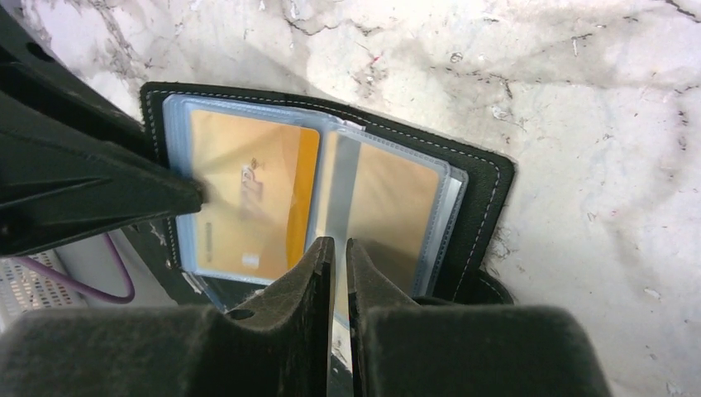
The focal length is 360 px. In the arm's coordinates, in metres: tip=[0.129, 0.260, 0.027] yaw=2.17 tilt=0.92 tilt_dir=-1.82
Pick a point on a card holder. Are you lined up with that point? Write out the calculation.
Card holder: pixel (483, 165)
Going straight down, the gripper lands at: (364, 236)
Error right in the image: about 0.051 m
Error up in the image: about 0.036 m
Image right, in the arm's axes = (cos(yaw), sin(yaw)) = (cos(2.17), sin(2.17)) = (-0.564, 0.826)
Image up, in the arm's axes = (-sin(yaw), cos(yaw)) = (-0.826, -0.564)
Move = error right * image right + error up * image up = 0.051 * (-0.564, 0.826) + 0.036 * (-0.826, -0.564) = (-0.058, 0.022) m
Target = tip + move = (0.129, 0.260) + (-0.058, 0.022) = (0.071, 0.282) m
Length of the move = sqrt((-0.058)^2 + 0.022^2) = 0.062 m
Lined up (within 0.02 m)? 0.062 >= 0.02, so no
